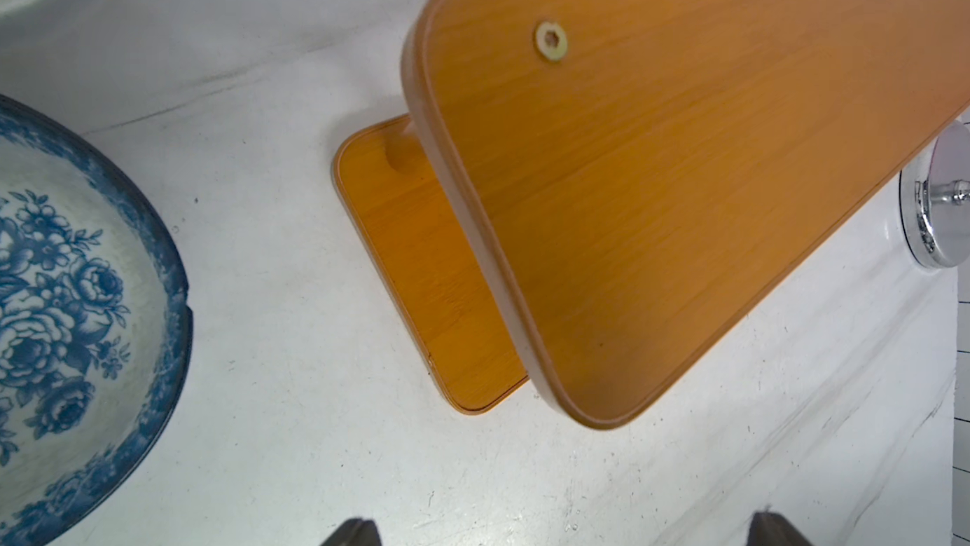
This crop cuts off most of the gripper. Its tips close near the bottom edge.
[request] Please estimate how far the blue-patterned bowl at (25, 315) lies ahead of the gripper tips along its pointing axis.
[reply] 67 mm
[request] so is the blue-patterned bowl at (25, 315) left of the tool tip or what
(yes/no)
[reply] yes
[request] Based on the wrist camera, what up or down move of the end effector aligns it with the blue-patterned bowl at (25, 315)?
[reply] up: 6 mm
